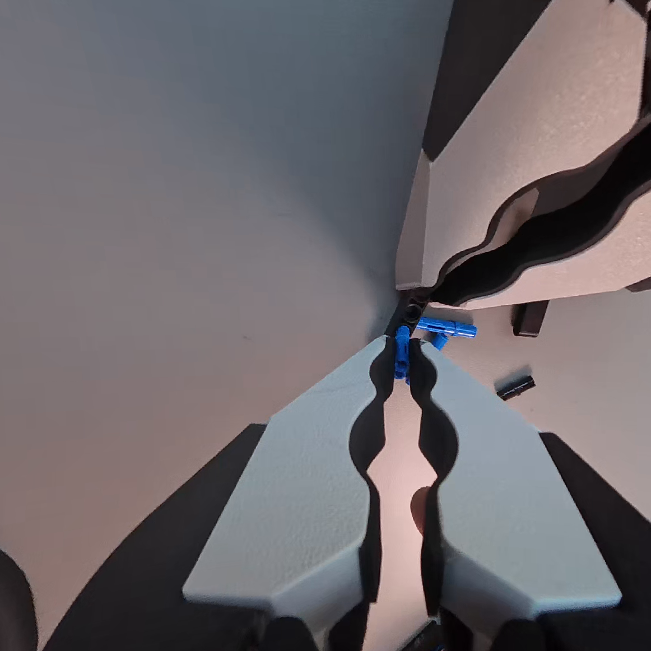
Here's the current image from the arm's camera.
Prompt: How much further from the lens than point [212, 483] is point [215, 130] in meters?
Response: About 0.061 meters

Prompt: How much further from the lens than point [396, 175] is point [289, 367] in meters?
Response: About 0.027 meters

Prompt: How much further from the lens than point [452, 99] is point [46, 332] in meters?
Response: About 0.085 meters

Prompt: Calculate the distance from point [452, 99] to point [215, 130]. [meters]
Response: About 0.080 meters

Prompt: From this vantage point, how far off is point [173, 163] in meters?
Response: About 0.148 meters

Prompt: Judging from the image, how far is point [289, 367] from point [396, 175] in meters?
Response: About 0.077 meters

